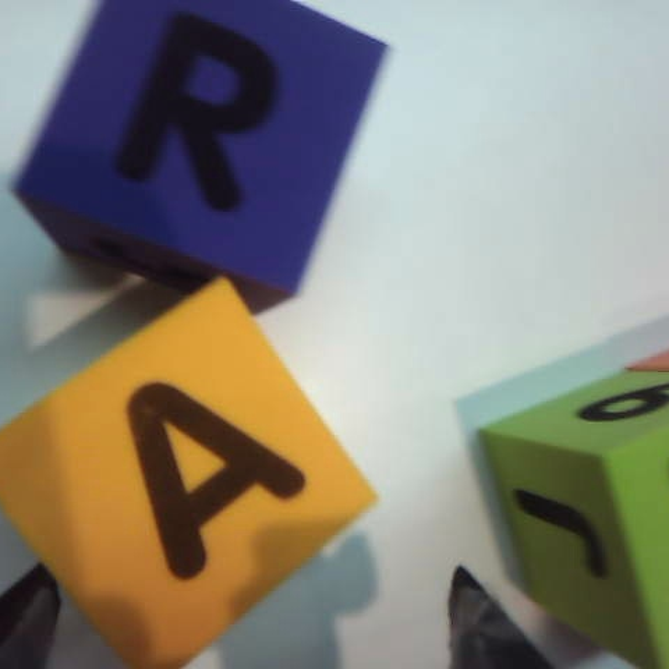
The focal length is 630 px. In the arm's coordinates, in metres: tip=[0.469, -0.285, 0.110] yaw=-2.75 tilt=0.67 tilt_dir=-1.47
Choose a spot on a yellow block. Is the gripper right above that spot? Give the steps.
Yellow block: pixel (172, 473)
Going straight down, the gripper lands at: (249, 586)
Gap right in the picture ≈ -0.012 m
Gap up in the picture ≈ 0.017 m
Picture right, in the arm's axes = (cos(yaw), sin(yaw)) = (cos(-2.75), sin(-2.75)) = (-0.924, -0.382)
Picture up, in the arm's axes = (-sin(yaw), cos(yaw)) = (0.382, -0.924)
Move = gap right × picture right + gap up × picture up = -0.012 × (-0.924, -0.382) + 0.017 × (0.382, -0.924) = (0.018, -0.011) m
New position = tip + move = (0.469, -0.285) + (0.018, -0.011) = (0.487, -0.296) m
Distance to move = √(0.018² + (-0.011)²) = 0.021 m
Lined up (within 0.02 m)? 0.021 ≥ 0.02, so no
